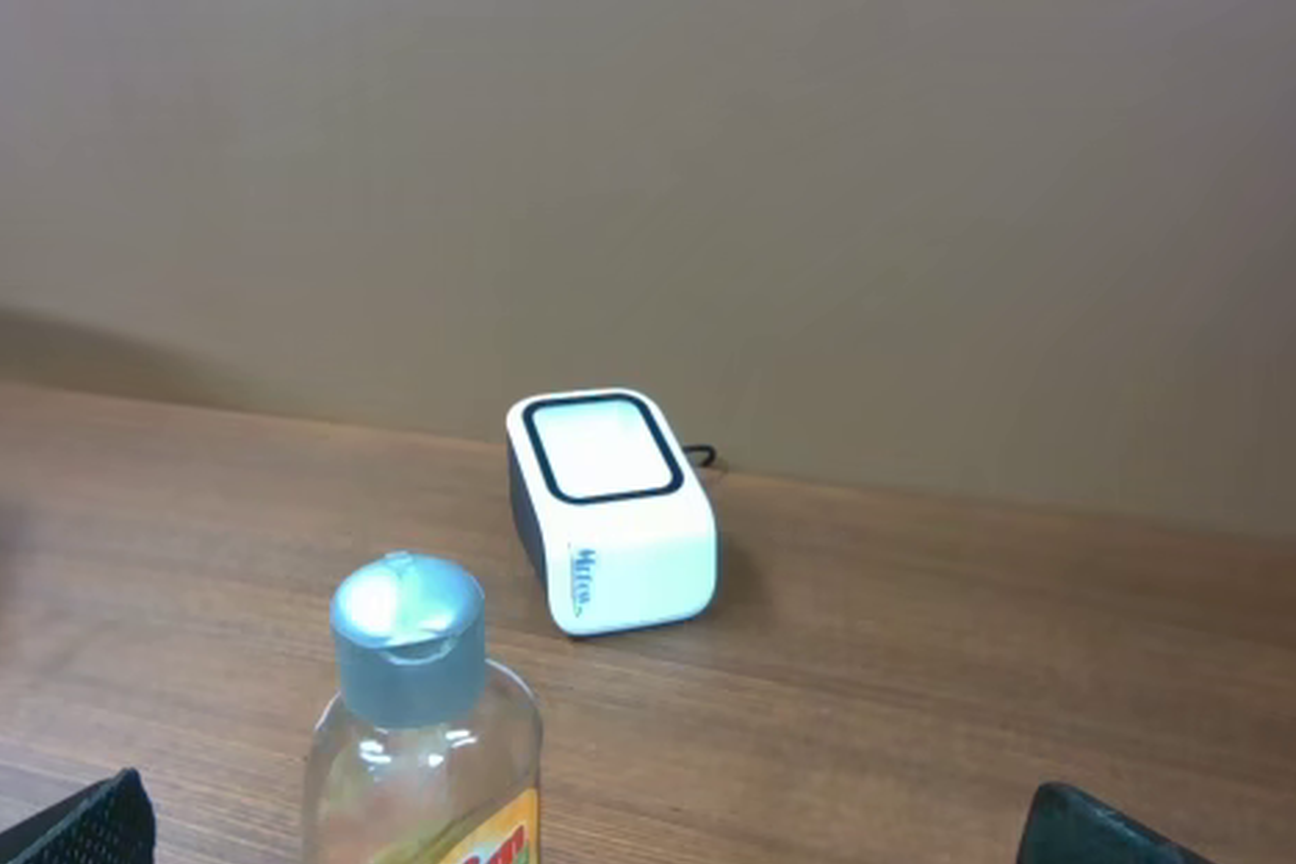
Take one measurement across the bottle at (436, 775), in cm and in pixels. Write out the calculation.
True size ≈ 5.2 cm
Edge pixels: (305, 777), (537, 774)
Size in pixels = √((537 - 305)² + (777 - 774)²) = 232 px
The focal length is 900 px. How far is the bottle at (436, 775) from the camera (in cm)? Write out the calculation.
Distance from the camera = focal length × true size / size in pixels = 900 × 5.2 / 232 = 20.2 cm
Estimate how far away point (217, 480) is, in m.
0.620
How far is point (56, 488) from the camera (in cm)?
60.3
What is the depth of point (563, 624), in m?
0.446
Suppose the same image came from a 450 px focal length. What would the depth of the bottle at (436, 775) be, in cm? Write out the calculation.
Distance from the camera = focal length × true size / size in pixels = 450 × 5.2 / 232 = 10.1 cm
